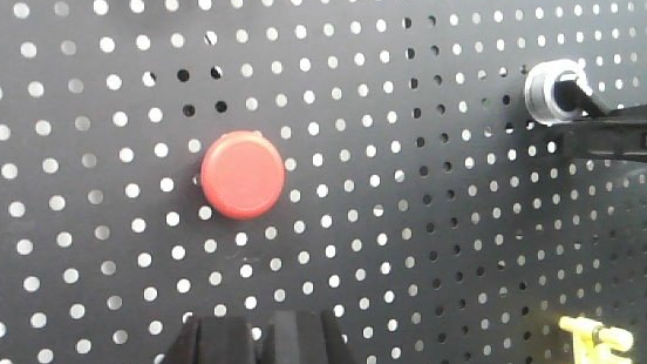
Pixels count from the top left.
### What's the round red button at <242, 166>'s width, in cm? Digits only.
3.8

